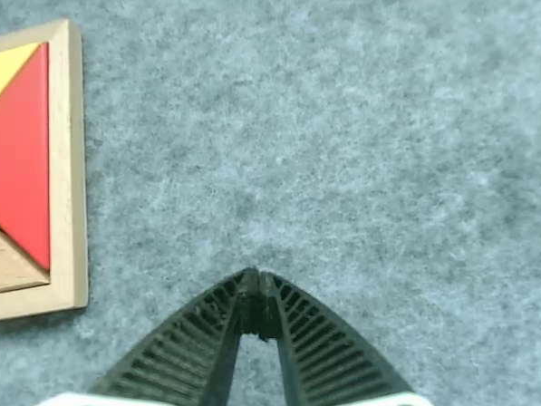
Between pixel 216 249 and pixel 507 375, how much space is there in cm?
10.2

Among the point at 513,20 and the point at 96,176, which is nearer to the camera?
the point at 513,20

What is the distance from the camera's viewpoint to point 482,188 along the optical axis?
13.0 cm

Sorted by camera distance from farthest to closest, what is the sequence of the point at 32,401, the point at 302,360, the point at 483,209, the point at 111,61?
the point at 111,61 > the point at 32,401 > the point at 483,209 > the point at 302,360

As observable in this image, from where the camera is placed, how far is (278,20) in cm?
16.3

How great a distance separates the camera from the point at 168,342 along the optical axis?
0.093 metres

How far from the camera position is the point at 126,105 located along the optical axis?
17.0cm

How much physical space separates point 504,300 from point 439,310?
0.020m

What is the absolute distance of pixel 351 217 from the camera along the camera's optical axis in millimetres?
139

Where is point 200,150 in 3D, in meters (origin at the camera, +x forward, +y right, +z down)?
(0.158, -0.027, -0.020)

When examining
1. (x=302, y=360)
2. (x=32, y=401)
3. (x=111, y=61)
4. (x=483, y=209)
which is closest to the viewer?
(x=302, y=360)

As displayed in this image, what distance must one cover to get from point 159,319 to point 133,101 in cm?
8.7

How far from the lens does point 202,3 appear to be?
0.565ft

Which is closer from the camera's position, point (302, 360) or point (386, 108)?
point (302, 360)

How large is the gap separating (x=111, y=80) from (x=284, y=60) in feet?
0.243

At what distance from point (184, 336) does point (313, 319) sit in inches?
1.24

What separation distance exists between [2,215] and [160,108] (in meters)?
0.072

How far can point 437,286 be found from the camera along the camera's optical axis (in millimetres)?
130

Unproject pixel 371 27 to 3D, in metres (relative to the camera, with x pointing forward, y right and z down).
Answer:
(0.153, 0.038, -0.066)

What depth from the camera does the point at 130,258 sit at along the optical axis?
0.155 meters

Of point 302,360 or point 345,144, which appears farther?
point 345,144

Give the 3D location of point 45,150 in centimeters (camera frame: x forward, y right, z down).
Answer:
(16.2, -8.7, -2.0)

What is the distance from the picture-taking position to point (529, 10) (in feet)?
0.452
